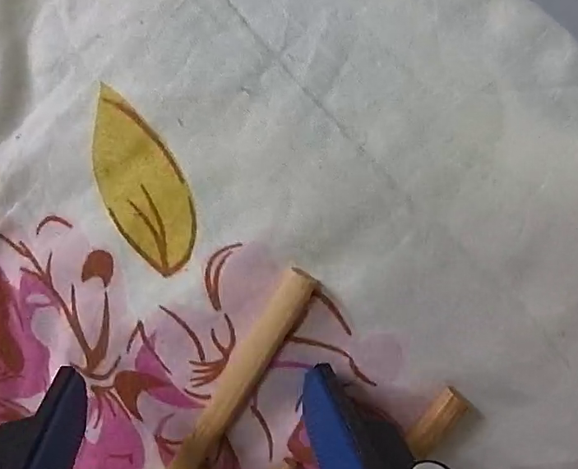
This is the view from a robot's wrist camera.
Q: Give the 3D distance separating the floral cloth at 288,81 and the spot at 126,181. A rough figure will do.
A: About 5 centimetres
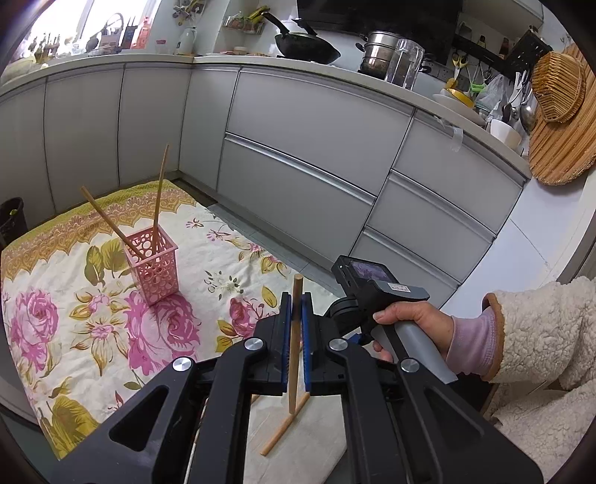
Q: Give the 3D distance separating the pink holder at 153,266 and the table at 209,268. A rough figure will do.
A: About 15 centimetres
